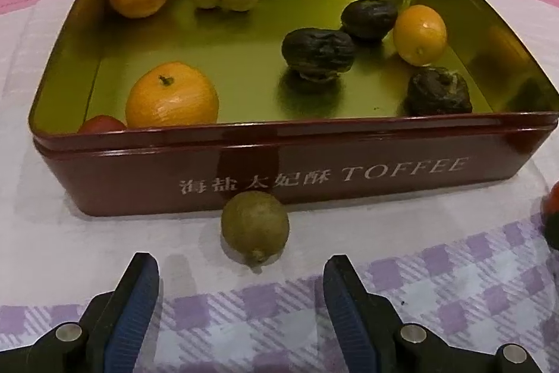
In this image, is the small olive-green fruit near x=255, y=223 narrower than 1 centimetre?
No

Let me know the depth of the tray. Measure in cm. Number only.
11.6

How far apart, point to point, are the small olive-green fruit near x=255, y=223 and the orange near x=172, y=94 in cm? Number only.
6.2

